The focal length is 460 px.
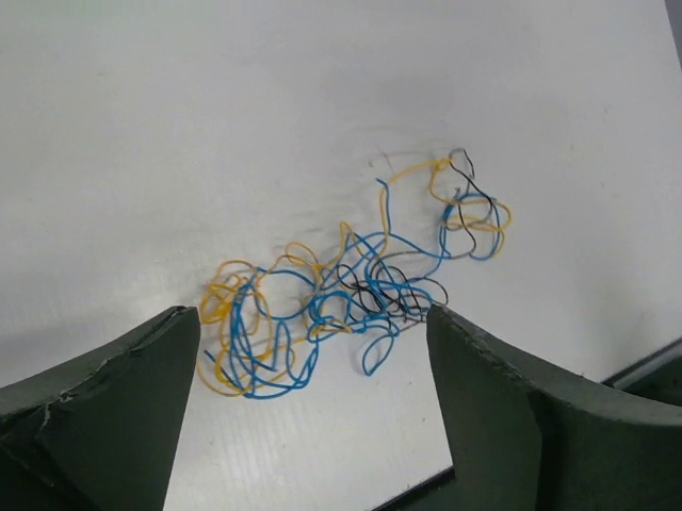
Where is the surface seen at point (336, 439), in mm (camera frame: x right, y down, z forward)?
(-3, 119, 298)

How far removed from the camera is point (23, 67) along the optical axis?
237mm

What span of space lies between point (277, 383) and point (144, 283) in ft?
0.33

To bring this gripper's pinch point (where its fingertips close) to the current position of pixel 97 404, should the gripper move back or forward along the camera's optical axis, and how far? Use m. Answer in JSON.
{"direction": "back", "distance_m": 0.069}

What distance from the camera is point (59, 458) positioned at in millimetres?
68

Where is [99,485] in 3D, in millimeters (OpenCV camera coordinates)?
(-44, 42, 81)

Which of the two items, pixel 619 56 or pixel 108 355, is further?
pixel 619 56

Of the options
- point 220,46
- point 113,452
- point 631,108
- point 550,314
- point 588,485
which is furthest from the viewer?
point 631,108

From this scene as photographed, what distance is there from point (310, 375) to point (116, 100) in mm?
202

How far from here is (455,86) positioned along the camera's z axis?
0.40 meters

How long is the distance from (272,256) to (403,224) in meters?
0.11

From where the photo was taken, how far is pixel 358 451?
305 millimetres

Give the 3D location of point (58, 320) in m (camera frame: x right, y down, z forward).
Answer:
(-0.146, 0.034, 0.229)

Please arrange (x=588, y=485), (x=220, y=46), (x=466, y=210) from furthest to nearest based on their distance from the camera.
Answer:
1. (x=466, y=210)
2. (x=220, y=46)
3. (x=588, y=485)

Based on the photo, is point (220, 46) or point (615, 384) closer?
point (220, 46)

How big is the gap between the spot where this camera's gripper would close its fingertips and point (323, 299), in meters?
0.16

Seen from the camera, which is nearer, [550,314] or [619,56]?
[550,314]

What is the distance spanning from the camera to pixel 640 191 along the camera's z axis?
0.51 meters

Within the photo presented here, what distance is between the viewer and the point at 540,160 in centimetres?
43.6

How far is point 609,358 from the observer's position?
1.467 feet

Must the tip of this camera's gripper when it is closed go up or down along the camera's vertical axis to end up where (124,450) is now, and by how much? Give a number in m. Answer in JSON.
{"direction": "down", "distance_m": 0.020}

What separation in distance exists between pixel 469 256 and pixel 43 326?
0.30 m

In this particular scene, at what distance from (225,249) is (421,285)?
0.491 feet

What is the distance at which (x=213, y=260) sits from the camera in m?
0.27

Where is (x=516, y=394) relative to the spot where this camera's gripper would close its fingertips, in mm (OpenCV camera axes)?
(41, 5, -64)

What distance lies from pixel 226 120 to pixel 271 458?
8.29 inches

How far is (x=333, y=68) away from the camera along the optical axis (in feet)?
1.10
